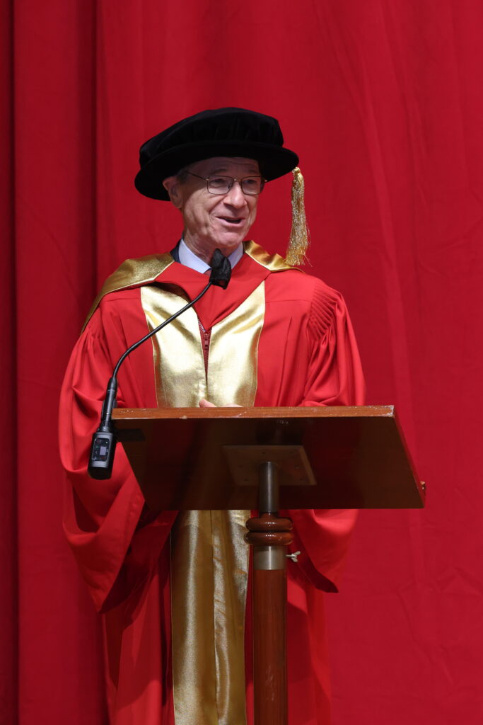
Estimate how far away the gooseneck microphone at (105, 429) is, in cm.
629.7
